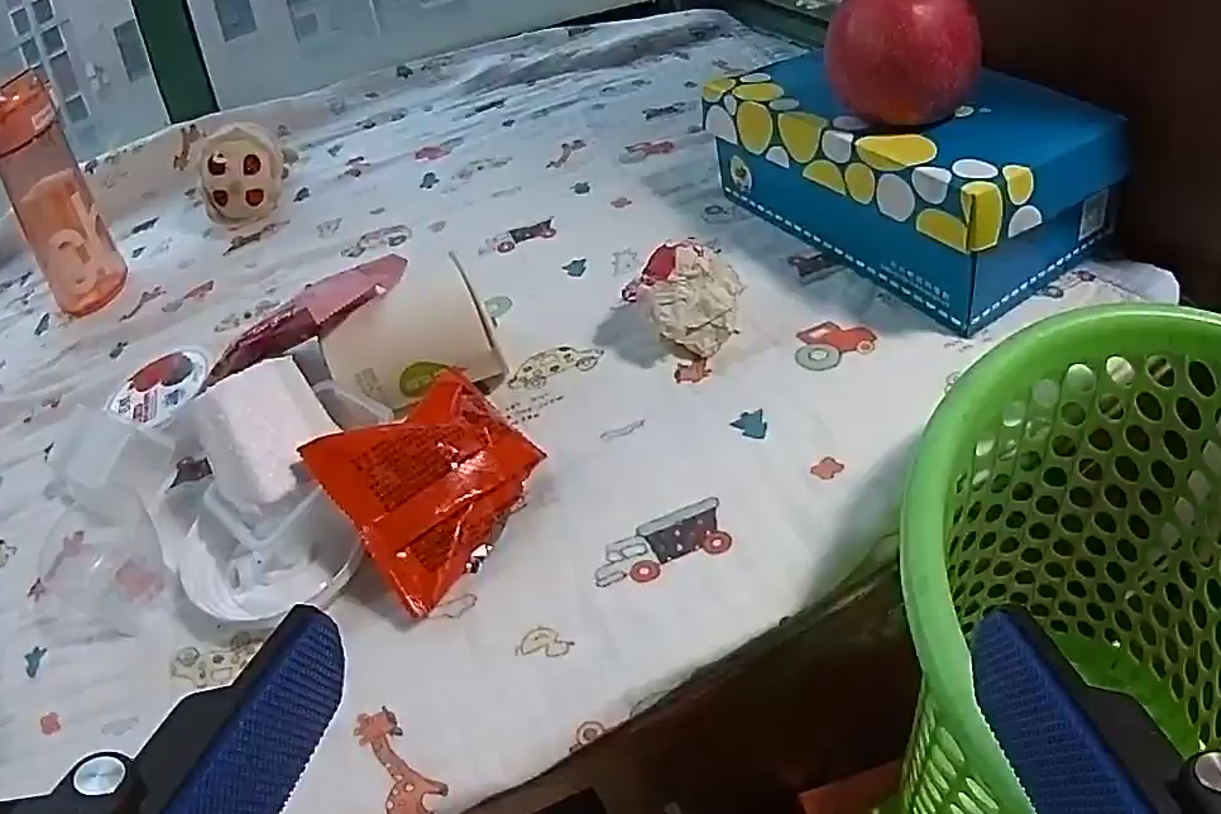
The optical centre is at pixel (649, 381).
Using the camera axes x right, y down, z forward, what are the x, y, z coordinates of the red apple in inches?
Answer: [5.0, -6.8, 13.7]
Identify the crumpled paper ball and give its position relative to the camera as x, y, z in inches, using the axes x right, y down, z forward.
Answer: [0.8, -2.0, 15.1]
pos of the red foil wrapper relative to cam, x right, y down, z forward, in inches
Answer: [-3.6, 1.5, 12.0]
